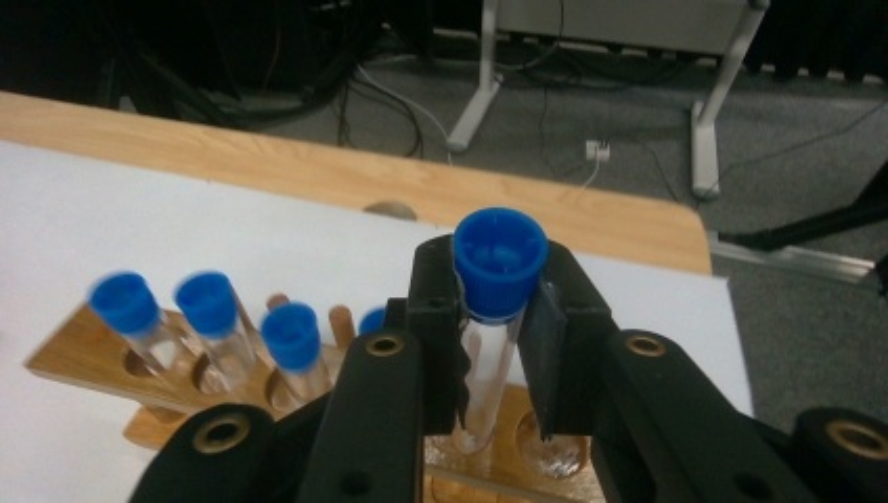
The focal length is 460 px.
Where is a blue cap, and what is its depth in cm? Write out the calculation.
Pixel: (292, 336)
Opposite edges: (281, 306), (305, 368)
Apparent size = sqrt((305 - 281)**2 + (368 - 306)**2) = 66 px
Actual size ~ 2.0 cm
Distance = focal length * actual size / apparent size = 460 * 2.0 / 66 = 13.9 cm
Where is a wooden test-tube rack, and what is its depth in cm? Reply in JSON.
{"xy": [84, 357], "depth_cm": 17.2}
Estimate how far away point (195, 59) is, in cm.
143.3
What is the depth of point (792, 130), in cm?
151.7
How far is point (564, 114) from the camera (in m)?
1.593
